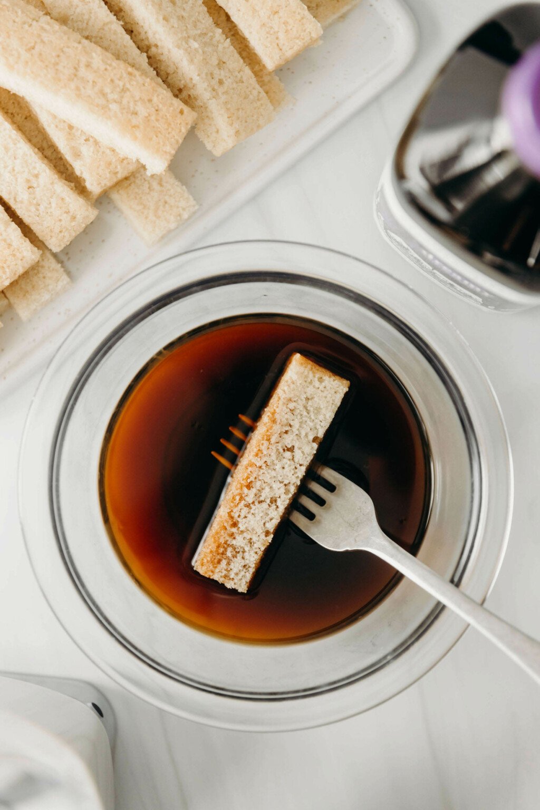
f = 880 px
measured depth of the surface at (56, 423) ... 0.322m
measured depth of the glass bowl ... 0.329m
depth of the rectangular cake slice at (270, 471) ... 0.313m
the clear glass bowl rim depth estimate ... 0.318m
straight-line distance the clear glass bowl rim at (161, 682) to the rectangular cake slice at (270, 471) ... 0.086m
